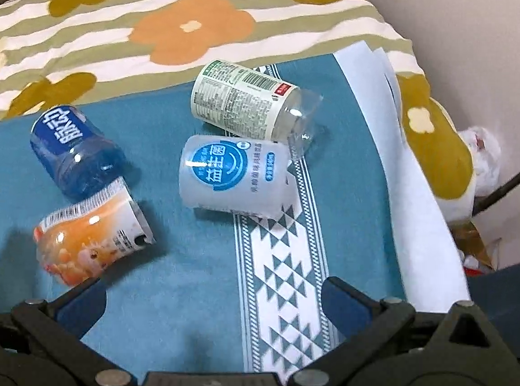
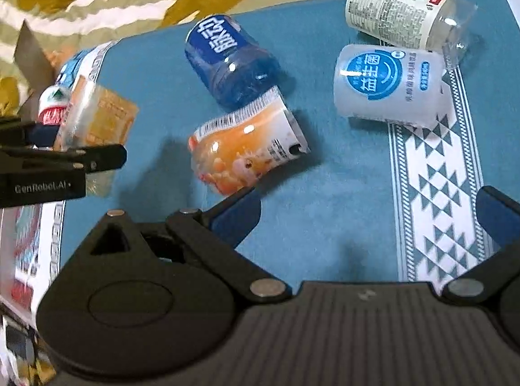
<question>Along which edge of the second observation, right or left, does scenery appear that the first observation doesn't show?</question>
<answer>left</answer>
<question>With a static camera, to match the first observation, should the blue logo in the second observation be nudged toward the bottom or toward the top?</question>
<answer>toward the bottom</answer>
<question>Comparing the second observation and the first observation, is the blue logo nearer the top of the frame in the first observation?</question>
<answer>no</answer>
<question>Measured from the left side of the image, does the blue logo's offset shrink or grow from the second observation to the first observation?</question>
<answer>shrink</answer>
